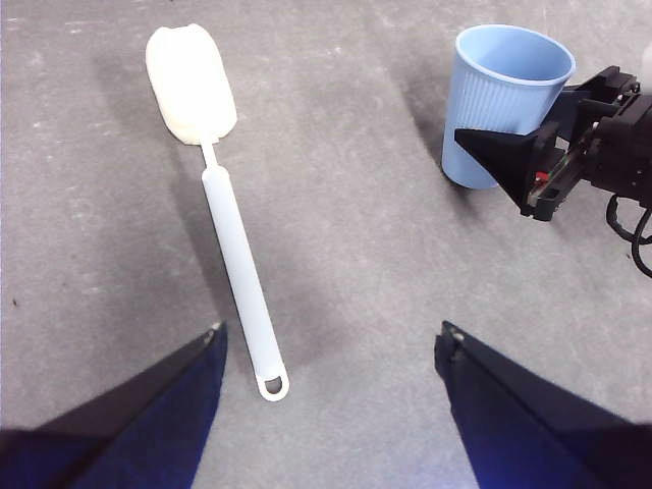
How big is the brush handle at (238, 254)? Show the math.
Real size ≈ 16.6 cm
Endpoints: (214, 165), (277, 399)
Apparent size = √((277 - 214)² + (399 - 165)²) = 242 px
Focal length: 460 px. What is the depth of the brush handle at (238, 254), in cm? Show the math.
Depth = focal length · real size / apparent size = 460 · 16.6 / 242 = 31.6 cm
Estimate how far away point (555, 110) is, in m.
0.340
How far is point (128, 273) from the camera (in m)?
0.308
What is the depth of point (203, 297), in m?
0.312
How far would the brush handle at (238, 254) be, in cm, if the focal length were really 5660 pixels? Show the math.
Depth = focal length · real size / apparent size = 5660 · 16.6 / 242 = 388.2 cm
